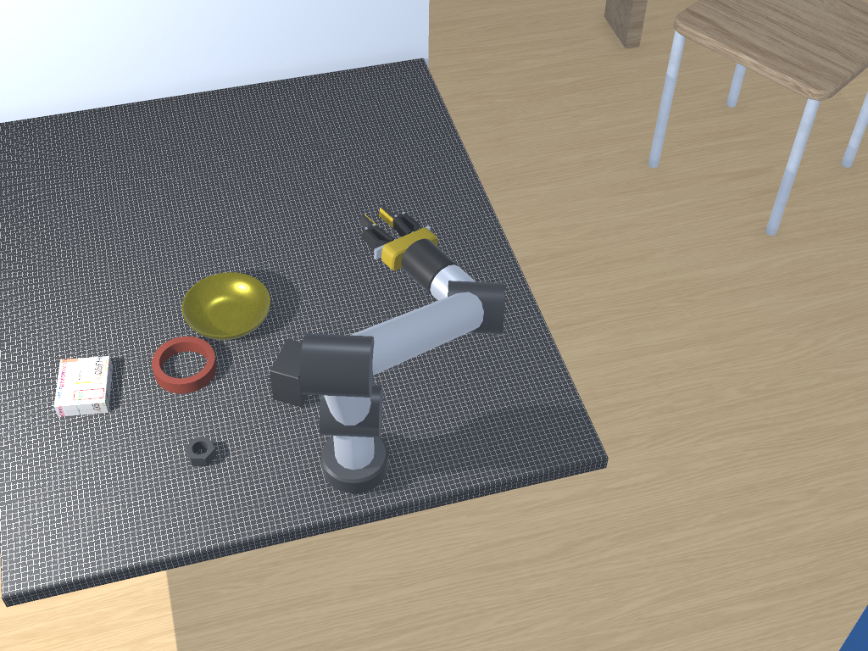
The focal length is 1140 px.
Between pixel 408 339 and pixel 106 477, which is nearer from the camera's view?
pixel 408 339

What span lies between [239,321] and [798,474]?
4.229 ft

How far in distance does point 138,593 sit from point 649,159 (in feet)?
5.78

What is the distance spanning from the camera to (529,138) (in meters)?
3.20

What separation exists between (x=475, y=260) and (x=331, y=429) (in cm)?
54.3

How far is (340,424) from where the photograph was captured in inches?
61.91

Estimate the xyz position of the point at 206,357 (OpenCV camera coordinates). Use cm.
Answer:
(-36.9, 5.1, 184.2)

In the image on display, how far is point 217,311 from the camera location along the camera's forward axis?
1910mm

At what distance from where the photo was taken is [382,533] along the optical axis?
234.6cm

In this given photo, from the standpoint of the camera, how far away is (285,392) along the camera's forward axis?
176.5 cm

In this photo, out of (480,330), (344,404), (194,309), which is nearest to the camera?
(344,404)

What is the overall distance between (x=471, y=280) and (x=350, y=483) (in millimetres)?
346

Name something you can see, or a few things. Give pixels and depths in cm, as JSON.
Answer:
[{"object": "block", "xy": [287, 375], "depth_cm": 173.2}, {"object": "bowl", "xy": [225, 305], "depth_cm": 191.9}]

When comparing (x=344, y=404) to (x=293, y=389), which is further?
(x=293, y=389)

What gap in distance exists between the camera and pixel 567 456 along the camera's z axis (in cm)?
172.9

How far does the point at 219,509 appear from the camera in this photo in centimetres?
165.7

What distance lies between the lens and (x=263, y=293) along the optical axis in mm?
1909

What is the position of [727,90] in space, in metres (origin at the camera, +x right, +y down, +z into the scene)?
(0.869, -0.696, 3.363)
